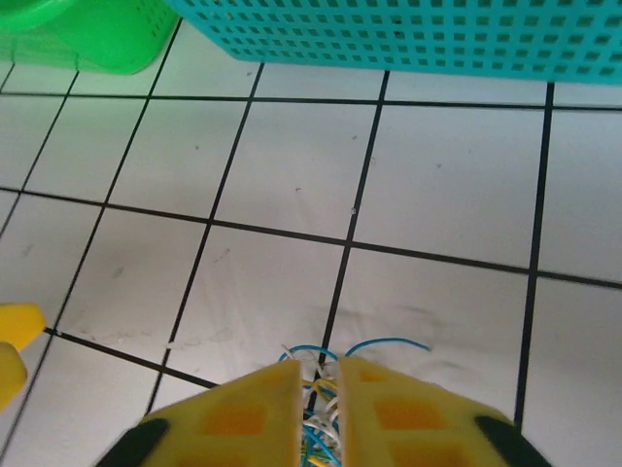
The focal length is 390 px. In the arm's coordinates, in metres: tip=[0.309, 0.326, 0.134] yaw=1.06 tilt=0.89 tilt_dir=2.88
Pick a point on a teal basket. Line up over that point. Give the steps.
Teal basket: at (532, 39)
Spot straight below the gripper: (386, 386)
Offset right in the picture ≈ 0.093 m
Offset up in the picture ≈ 0.157 m
Picture right, in the arm's axes = (cos(yaw), sin(yaw)) = (cos(1.06), sin(1.06)) = (0.489, 0.872)
Picture up, in the arm's axes = (-sin(yaw), cos(yaw)) = (-0.872, 0.489)
Move = offset right × picture right + offset up × picture up = 0.093 × (0.489, 0.872) + 0.157 × (-0.872, 0.489) = (-0.091, 0.158) m
Target = tip + move = (0.309, 0.326) + (-0.091, 0.158) = (0.218, 0.484) m
Length of the move = √((-0.091)² + 0.158²) = 0.182 m
Already lined up (within 0.02 m)? 0.182 ≥ 0.02, so no
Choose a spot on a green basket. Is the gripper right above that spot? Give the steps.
Green basket: at (113, 36)
Spot straight below the gripper: (386, 386)
Offset right in the picture ≈ -0.178 m
Offset up in the picture ≈ 0.251 m
Picture right, in the arm's axes = (cos(yaw), sin(yaw)) = (cos(1.06), sin(1.06)) = (0.489, 0.872)
Picture up, in the arm's axes = (-sin(yaw), cos(yaw)) = (-0.872, 0.489)
Move = offset right × picture right + offset up × picture up = -0.178 × (0.489, 0.872) + 0.251 × (-0.872, 0.489) = (-0.306, -0.032) m
Target = tip + move = (0.309, 0.326) + (-0.306, -0.032) = (0.003, 0.294) m
Length of the move = √((-0.306)² + (-0.032)²) = 0.308 m
Lined up (within 0.02 m)? 0.308 ≥ 0.02, so no
